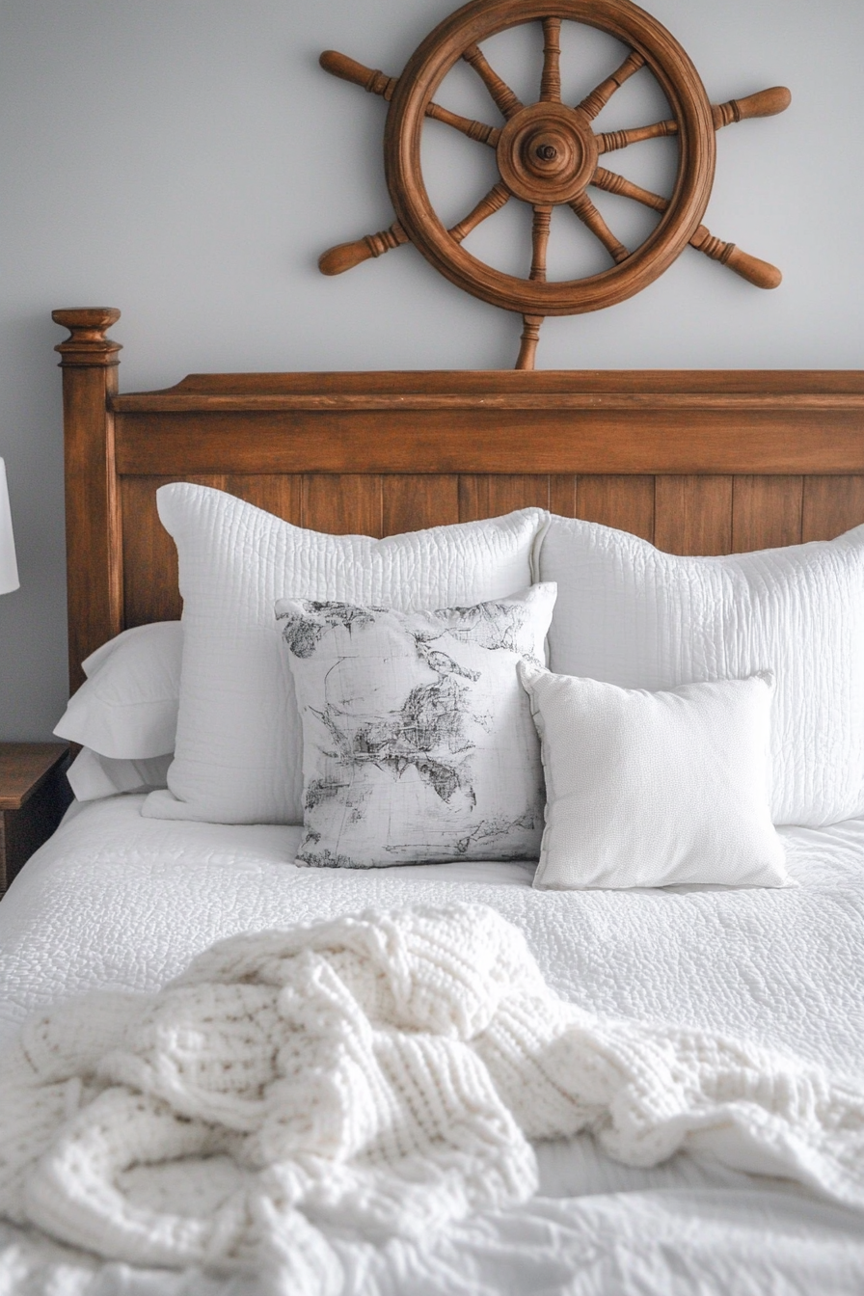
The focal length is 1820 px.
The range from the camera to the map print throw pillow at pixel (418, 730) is 2.87 m.
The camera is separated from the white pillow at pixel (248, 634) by 3.04 m.
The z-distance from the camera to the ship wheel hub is 3.42 m.
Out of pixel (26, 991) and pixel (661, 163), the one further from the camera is pixel (661, 163).
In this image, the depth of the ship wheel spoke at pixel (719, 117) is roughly 3.43 m.
